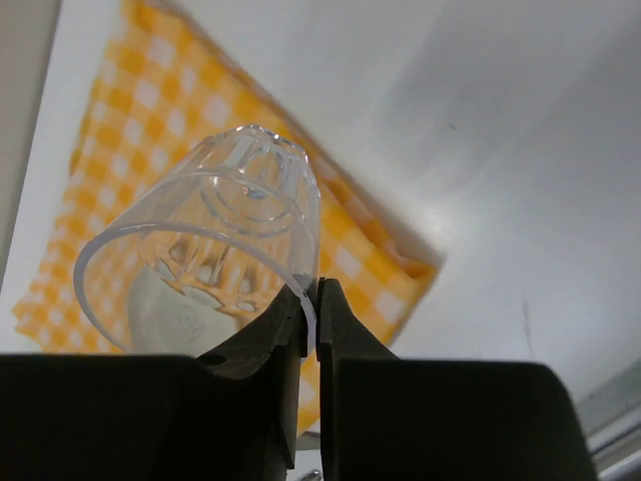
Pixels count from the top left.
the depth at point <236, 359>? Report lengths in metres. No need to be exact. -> About 0.08 m.
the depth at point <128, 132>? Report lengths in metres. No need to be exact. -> About 0.45 m.
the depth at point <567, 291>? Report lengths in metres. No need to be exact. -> About 0.29 m.
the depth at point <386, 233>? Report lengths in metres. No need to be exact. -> About 0.34 m.
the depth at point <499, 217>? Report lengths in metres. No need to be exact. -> About 0.30 m.
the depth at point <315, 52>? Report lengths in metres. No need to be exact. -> About 0.34 m.
